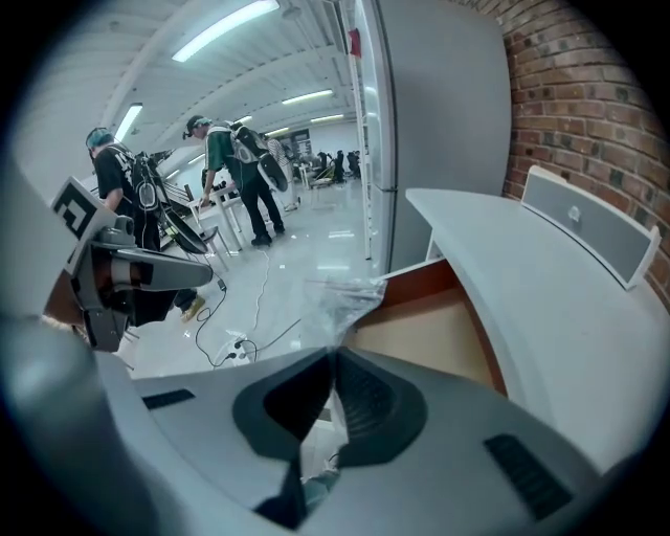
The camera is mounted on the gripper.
| the spot at pixel (200, 290) z-depth | 129.4 cm |
| the spot at pixel (333, 242) z distance from camera | 170.5 cm |
| est. distance the drawer seen at (439, 324) to the spot at pixel (313, 208) | 290.5 cm |
| the drawer seen at (439, 324) depth | 29.2 cm |
| closer: the spot at pixel (361, 262) or the spot at pixel (476, 205) | The spot at pixel (476, 205) |
| farther from viewpoint the spot at pixel (431, 291) vs the spot at pixel (206, 316) | The spot at pixel (206, 316) |
